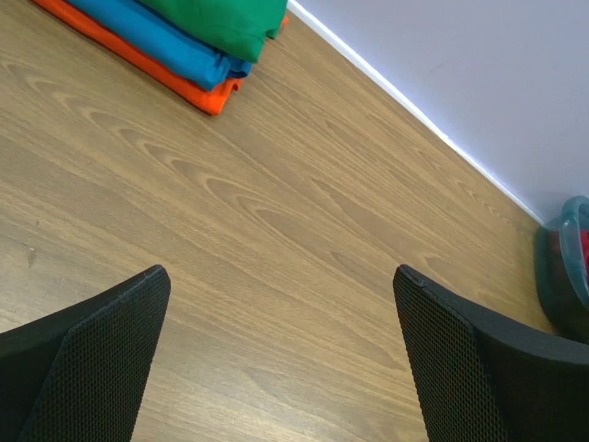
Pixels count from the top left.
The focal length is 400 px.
> Can you tell how far the point at (535, 90) is from the camera in inches? Roughly is fine.
Approximately 23 inches.
> Can you tell how far the point at (251, 168) is from the camera in inches? Roughly is fine.
Approximately 16 inches.
> Can you tell how far the point at (241, 323) is from the camera in inches? Roughly is fine.
Approximately 14 inches.
